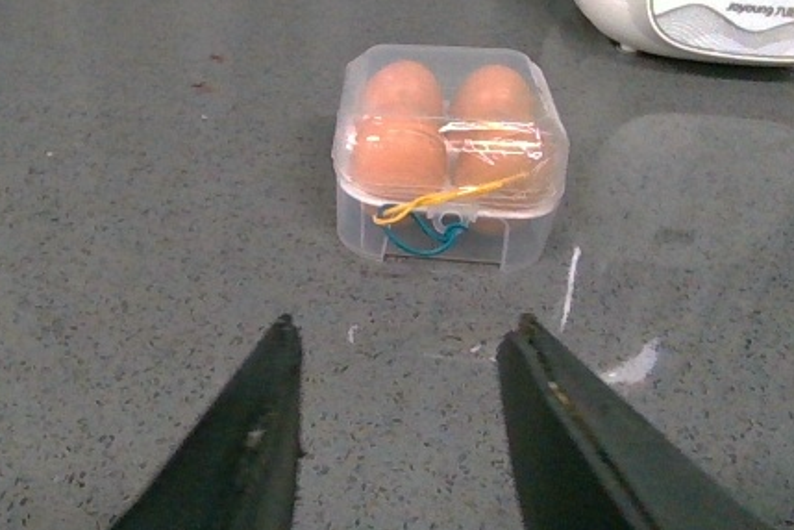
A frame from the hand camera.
aim check on the egg at [402, 89], tolerance 4 cm
Reply YES or NO.
NO
Need depth of the box at [452, 147] from the camera. Report lengths in cm.
31.3 cm
My fingers vs the box at [452, 147]: how far apart, left to right in cm?
Right: 4.3 cm
